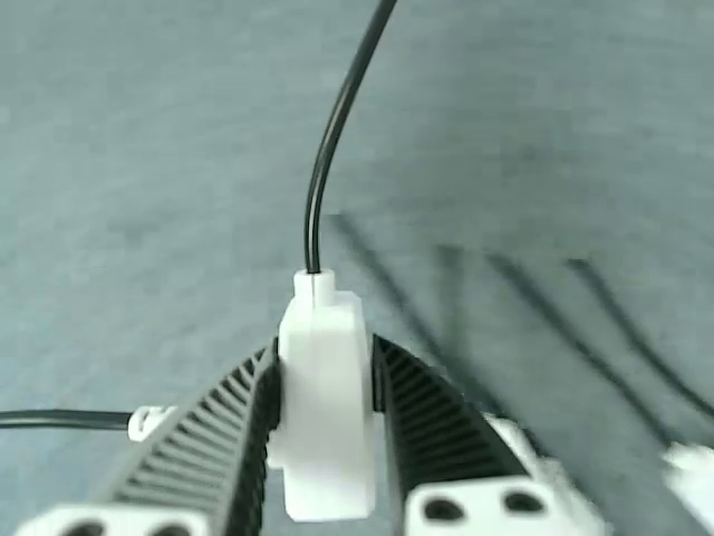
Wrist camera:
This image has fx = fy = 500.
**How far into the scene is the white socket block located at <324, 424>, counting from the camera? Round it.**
12 cm

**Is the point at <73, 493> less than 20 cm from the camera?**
nope

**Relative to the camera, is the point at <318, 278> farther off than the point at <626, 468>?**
nope

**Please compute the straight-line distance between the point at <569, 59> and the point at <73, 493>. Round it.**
37 cm

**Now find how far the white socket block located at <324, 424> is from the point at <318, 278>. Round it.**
4 cm

